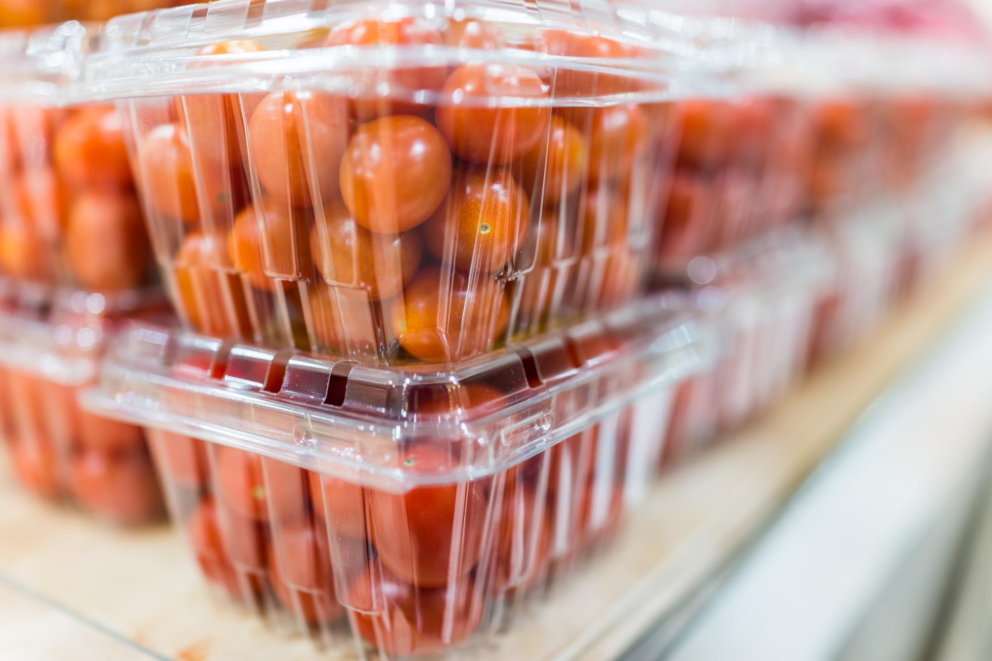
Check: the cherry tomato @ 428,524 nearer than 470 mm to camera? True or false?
true
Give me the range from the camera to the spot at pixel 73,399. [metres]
0.309
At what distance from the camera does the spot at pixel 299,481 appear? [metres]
0.238
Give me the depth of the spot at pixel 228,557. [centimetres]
26.4
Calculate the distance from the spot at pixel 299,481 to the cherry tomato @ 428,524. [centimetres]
3.7
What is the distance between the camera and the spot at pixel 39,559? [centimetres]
30.0
